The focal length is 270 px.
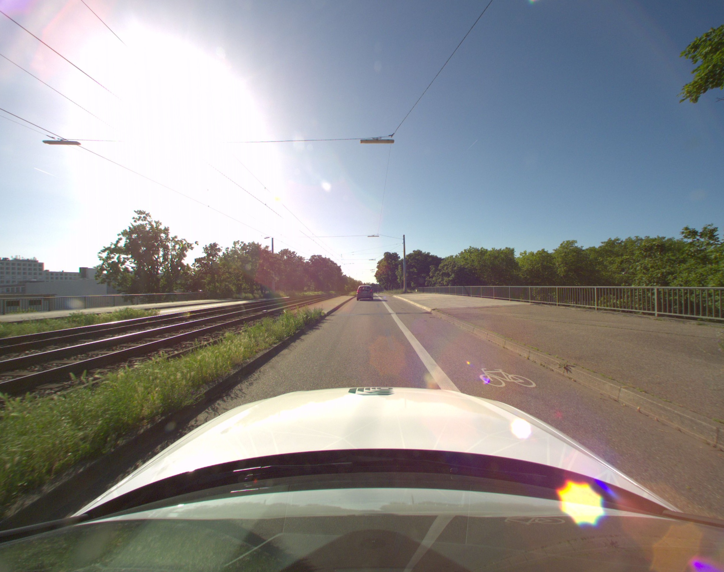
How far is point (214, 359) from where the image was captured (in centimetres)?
431

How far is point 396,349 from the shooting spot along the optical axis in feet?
21.0

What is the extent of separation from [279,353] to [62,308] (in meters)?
25.3

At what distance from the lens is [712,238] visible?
9.67 meters

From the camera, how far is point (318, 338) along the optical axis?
7756mm

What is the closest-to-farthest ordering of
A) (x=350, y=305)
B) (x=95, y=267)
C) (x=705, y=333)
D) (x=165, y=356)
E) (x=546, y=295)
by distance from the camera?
(x=165, y=356) < (x=705, y=333) < (x=546, y=295) < (x=350, y=305) < (x=95, y=267)

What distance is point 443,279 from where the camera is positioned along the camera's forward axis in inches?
1755

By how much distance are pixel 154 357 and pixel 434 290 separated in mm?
37590

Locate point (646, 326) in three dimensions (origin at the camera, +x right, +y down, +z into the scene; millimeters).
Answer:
(7513, 1103, 7282)

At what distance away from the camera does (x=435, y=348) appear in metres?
6.39

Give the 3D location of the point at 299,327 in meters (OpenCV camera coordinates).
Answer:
(-2.24, 1.40, 8.95)

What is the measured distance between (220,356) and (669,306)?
13826mm

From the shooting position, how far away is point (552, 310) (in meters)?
11.8

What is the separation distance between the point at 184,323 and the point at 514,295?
58.5 ft

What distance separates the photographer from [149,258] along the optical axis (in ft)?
180

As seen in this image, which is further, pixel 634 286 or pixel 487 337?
pixel 634 286

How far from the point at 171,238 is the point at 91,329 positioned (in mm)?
62095

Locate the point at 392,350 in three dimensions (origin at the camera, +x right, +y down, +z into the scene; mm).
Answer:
(589, 1503, 6252)

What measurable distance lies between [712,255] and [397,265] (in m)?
60.6

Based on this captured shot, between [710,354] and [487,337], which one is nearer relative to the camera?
[710,354]

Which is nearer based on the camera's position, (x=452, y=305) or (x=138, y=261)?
(x=452, y=305)

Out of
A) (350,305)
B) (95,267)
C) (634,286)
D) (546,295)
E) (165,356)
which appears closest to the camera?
(165,356)

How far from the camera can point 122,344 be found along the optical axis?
6.44 m
